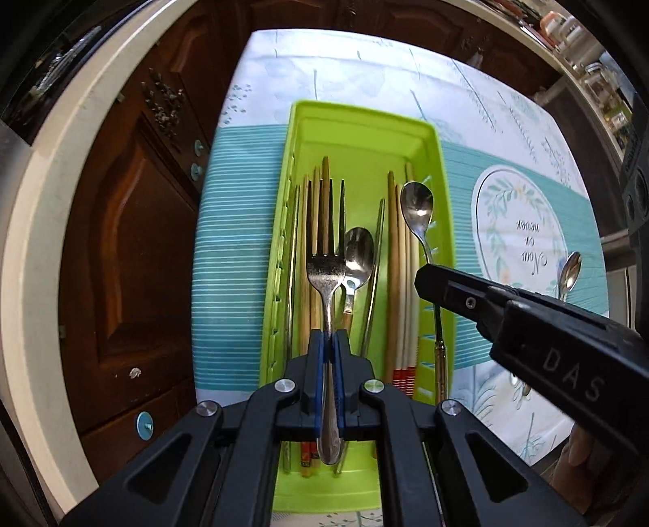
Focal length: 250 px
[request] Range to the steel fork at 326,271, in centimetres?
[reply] The camera is 12.5 cm from the steel fork at 326,271.
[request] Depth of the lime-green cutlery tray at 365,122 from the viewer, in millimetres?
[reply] 170 mm, roughly.
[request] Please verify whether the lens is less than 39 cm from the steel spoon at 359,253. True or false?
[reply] True
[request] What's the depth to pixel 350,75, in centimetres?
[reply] Approximately 22.2 cm.
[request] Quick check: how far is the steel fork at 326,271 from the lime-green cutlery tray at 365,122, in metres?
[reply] Around 0.132 m.
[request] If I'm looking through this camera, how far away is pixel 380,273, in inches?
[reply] Looks like 7.2 in.
